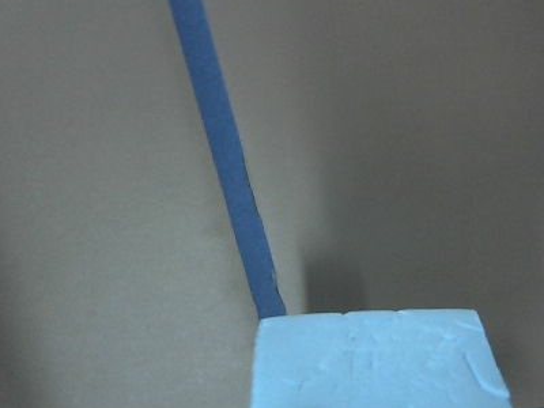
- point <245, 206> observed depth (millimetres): 206
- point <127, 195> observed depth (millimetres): 211
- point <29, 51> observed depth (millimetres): 206
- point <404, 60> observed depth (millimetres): 192
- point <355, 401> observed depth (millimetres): 134
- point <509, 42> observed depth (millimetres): 187
